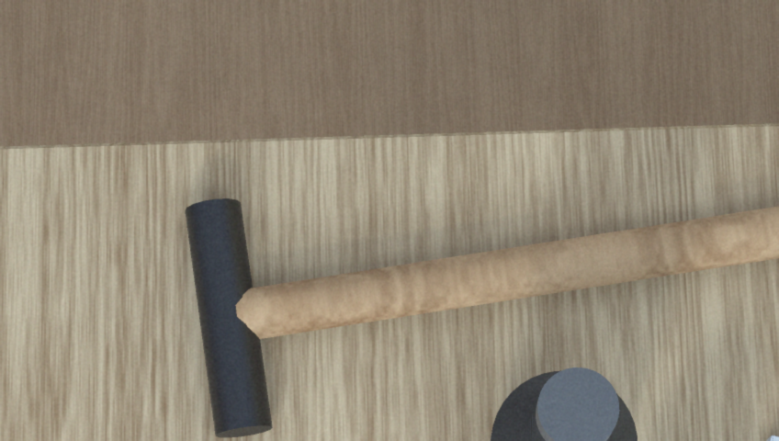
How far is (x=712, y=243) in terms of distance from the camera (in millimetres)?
1024

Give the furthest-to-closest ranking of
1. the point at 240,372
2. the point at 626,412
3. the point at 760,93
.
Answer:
the point at 760,93 → the point at 240,372 → the point at 626,412

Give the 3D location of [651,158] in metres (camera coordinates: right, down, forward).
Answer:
(0.128, -0.030, 1.061)

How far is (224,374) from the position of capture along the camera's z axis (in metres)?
1.014

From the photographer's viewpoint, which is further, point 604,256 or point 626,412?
point 604,256

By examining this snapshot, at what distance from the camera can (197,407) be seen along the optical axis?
1.036 meters

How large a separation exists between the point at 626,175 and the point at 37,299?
29.1 centimetres

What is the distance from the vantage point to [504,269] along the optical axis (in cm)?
102.3

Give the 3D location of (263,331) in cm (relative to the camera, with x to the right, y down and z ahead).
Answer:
(-5.9, 5.2, 102.4)

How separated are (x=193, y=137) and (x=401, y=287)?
3.162 feet

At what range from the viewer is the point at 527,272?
1.023 meters

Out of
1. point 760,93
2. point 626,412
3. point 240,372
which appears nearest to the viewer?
point 626,412

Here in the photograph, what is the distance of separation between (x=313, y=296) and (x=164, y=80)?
0.982 metres

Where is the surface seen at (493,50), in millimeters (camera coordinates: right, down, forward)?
(94, -154, 1976)

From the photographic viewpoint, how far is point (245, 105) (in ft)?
6.459

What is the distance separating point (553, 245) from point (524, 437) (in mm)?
188

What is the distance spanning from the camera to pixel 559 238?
3.452ft

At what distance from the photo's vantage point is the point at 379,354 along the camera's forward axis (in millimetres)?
1041

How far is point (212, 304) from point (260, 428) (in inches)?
2.45

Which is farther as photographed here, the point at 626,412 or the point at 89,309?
the point at 89,309

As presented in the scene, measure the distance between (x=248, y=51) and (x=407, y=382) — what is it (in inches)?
38.62

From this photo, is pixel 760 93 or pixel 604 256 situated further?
pixel 760 93

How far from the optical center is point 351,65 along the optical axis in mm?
1975
